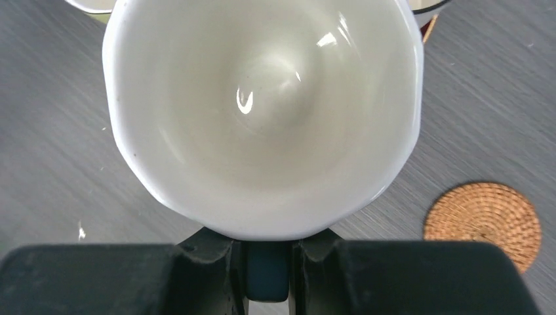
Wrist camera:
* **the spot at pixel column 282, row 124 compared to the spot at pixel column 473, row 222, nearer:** spot at pixel column 282, row 124
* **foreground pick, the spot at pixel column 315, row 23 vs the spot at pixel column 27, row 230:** spot at pixel column 315, row 23
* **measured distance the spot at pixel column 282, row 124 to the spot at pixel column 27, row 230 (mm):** 399
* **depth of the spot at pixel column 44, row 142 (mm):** 328
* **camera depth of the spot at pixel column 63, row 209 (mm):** 333
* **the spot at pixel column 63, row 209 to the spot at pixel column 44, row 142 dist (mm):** 81
